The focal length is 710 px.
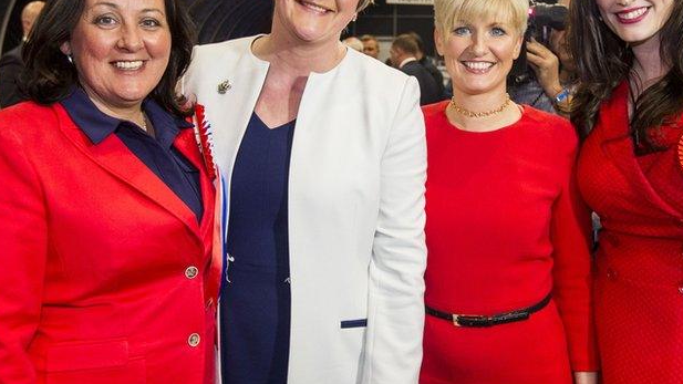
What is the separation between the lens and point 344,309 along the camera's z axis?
147 cm

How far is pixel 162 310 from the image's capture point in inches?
50.6

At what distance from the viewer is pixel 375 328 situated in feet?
4.82

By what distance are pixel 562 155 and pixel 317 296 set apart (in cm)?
66

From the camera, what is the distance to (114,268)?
4.02ft

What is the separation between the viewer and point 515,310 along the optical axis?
5.25 feet

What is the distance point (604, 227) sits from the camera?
1.54 metres

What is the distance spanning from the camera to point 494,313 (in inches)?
62.9

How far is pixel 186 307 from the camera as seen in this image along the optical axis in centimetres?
132

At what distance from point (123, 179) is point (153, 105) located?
285 millimetres

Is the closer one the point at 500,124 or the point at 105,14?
the point at 105,14

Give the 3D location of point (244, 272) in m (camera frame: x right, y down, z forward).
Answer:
(-0.20, 0.17, 1.49)

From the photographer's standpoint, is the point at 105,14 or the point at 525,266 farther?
the point at 525,266

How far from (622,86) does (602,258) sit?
40 cm

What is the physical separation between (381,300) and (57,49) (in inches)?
31.0

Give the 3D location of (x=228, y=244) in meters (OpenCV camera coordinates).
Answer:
(-0.23, 0.11, 1.51)

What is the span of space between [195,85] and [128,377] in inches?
26.4

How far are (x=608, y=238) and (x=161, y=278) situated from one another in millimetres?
936

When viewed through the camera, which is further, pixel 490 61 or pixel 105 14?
pixel 490 61

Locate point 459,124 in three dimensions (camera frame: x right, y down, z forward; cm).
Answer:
(29, -17, 174)

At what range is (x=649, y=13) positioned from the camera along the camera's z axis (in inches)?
56.0
